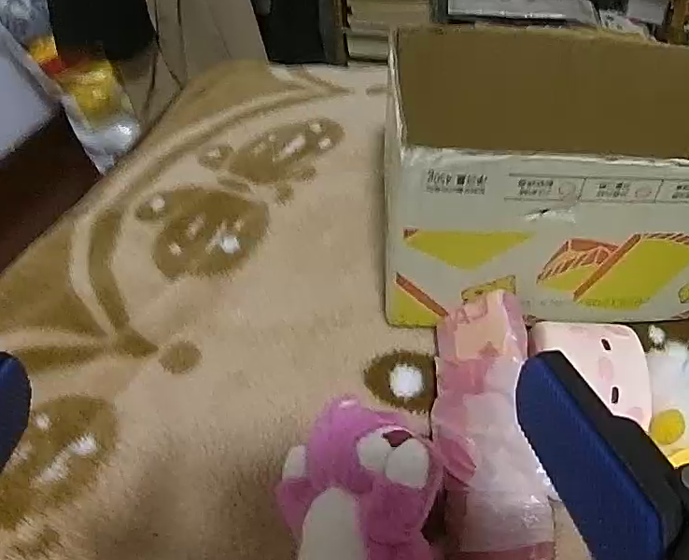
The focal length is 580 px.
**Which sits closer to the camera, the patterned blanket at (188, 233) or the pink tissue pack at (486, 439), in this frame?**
The pink tissue pack

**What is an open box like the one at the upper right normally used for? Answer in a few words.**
Holding or shipping goods

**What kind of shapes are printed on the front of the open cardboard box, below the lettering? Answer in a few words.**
Yellow and red angular shapes

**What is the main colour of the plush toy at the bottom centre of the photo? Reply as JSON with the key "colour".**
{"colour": "pink"}

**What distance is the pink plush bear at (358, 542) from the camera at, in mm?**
197 mm

